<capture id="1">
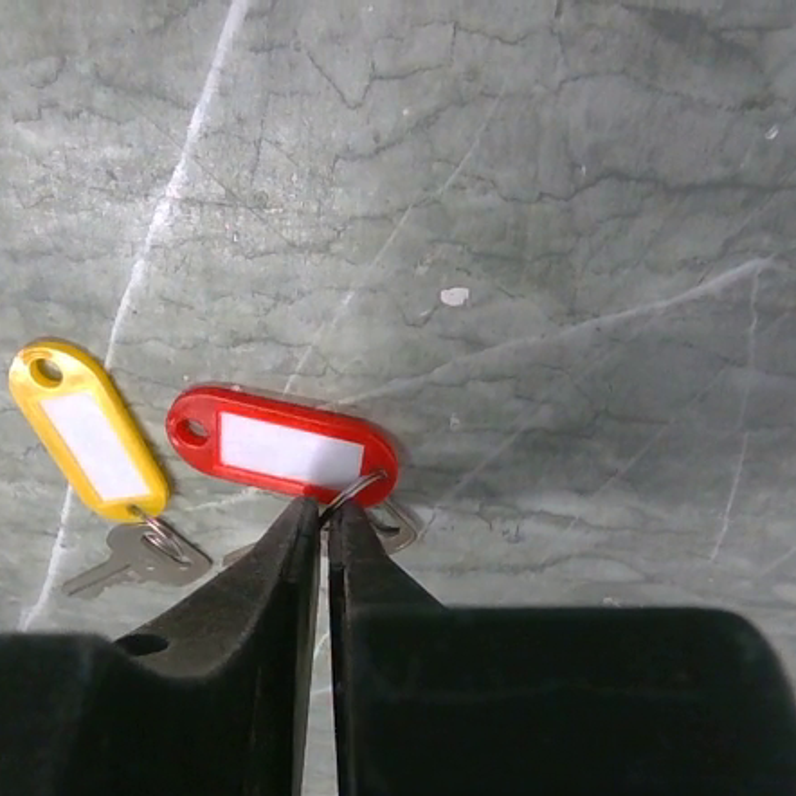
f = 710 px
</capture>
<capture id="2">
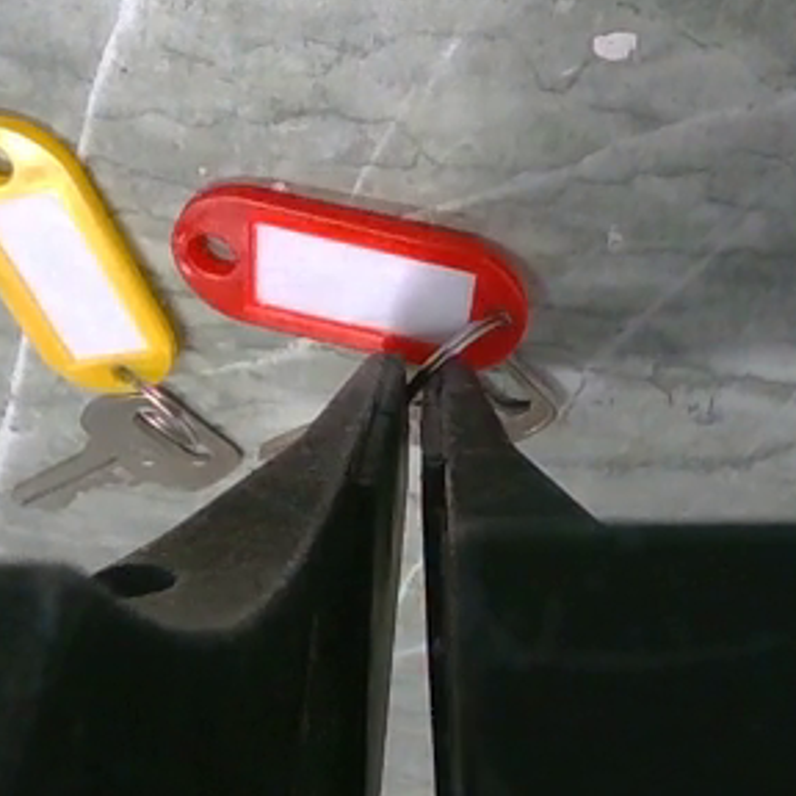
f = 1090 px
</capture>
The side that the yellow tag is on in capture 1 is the left.
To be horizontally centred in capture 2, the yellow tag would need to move right.
